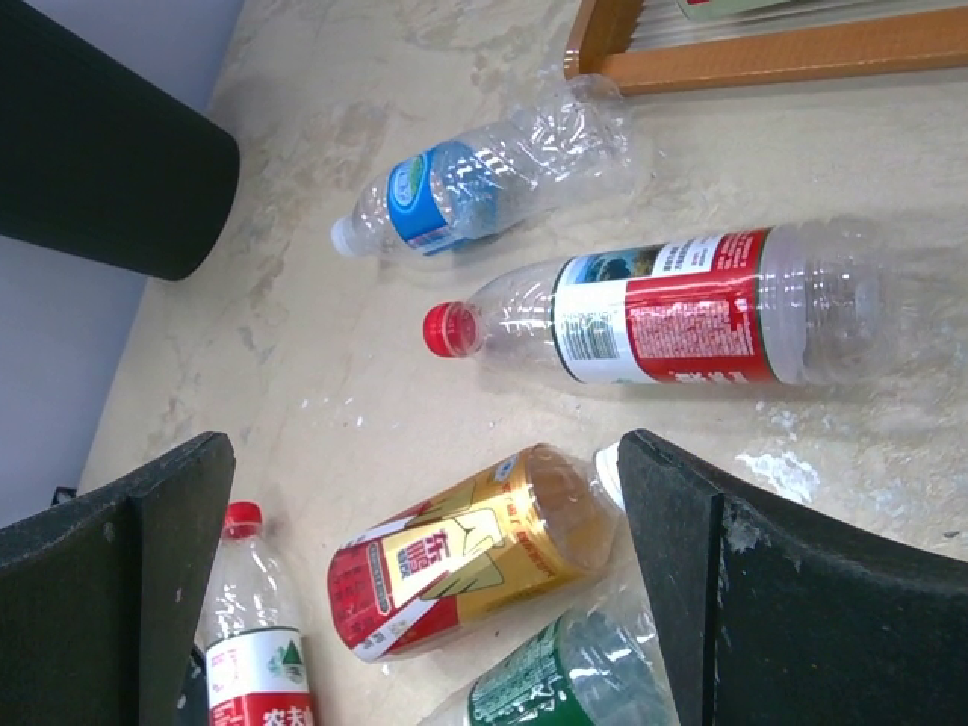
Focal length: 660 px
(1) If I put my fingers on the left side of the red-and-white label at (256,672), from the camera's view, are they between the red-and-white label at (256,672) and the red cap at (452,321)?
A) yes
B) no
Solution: B
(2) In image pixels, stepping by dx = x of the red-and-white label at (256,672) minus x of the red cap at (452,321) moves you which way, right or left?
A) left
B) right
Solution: A
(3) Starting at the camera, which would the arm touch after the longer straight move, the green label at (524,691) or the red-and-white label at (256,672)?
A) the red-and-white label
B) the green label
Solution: A
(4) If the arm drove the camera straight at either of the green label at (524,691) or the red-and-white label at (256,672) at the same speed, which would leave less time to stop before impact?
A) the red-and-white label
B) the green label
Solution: B
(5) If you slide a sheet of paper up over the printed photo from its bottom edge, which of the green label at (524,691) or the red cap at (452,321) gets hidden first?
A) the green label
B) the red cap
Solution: A
